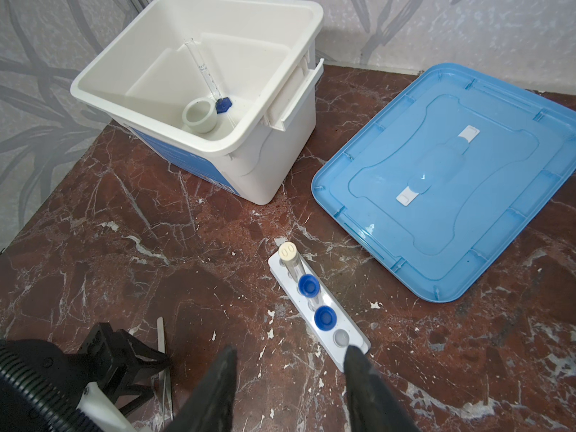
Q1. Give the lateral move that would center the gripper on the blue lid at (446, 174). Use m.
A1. Right 0.237 m

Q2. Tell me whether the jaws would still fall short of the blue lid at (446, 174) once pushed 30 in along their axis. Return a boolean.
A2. False

